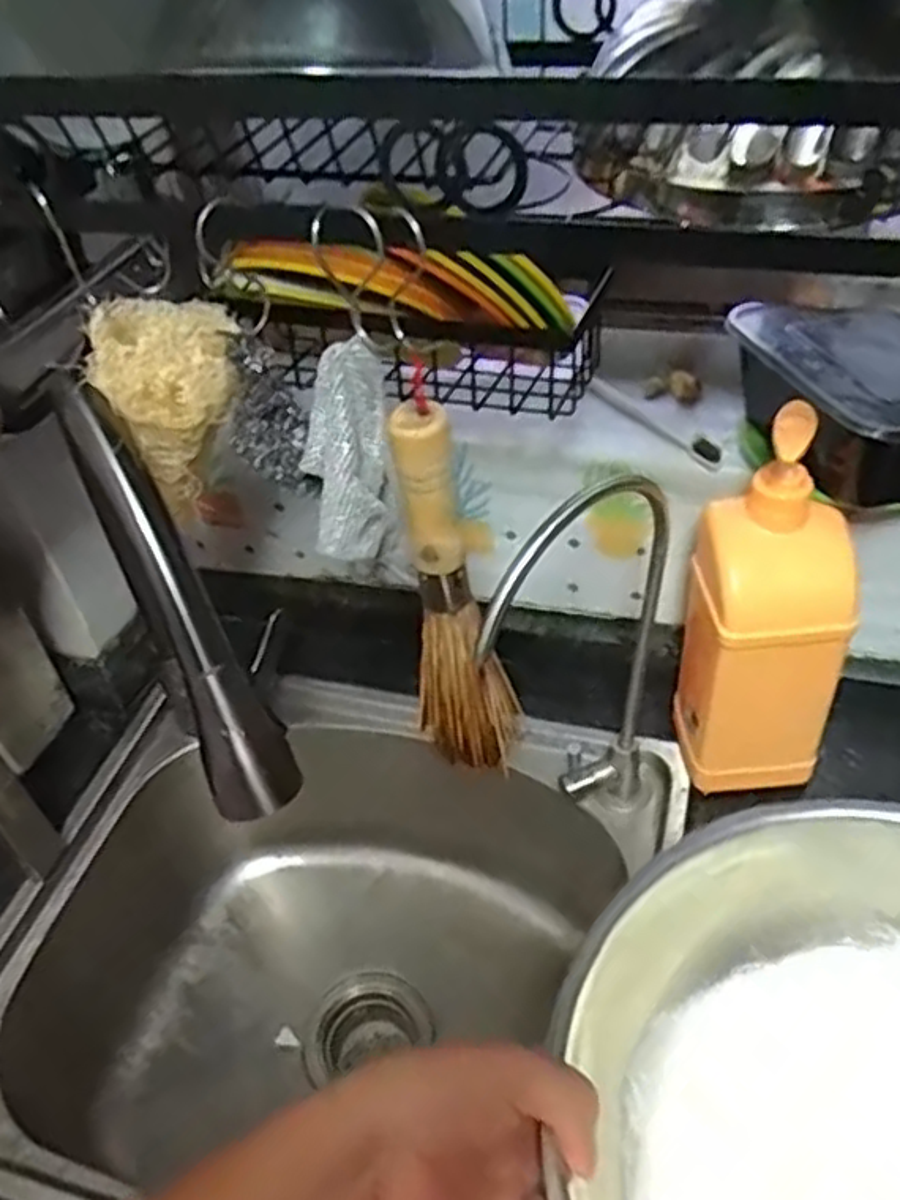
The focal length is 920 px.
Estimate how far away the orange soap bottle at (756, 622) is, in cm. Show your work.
Edge pixels: (793, 399), (753, 790)
Physical span across the view ≈ 25.7 cm
Apparent span = √((793 - 753)² + (790 - 399)²) = 393 px
Depth = focal length · physical span / apparent span = 920 · 25.7 / 393 = 60.2 cm
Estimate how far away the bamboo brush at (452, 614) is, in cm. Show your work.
Edge pixels: (433, 401), (475, 768)
Physical span across the view ≈ 20.3 cm
Apparent span = √((475 - 433)² + (768 - 401)²) = 369 px
Depth = focal length · physical span / apparent span = 920 · 20.3 / 369 = 50.6 cm
